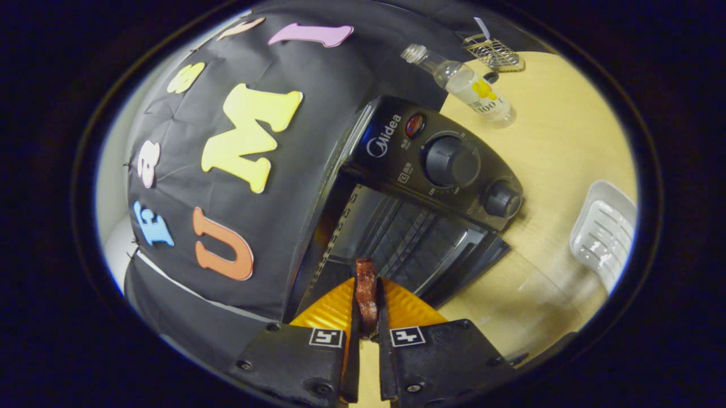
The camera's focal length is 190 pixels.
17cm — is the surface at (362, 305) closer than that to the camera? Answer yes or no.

Yes

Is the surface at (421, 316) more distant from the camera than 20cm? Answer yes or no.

No

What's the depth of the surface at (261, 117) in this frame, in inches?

About 15.9in from the camera.

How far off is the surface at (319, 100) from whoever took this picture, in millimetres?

405mm, roughly.

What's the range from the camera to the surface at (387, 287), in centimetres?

The surface at (387, 287) sits about 11.8cm away.

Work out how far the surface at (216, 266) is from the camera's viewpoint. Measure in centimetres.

55.5cm.

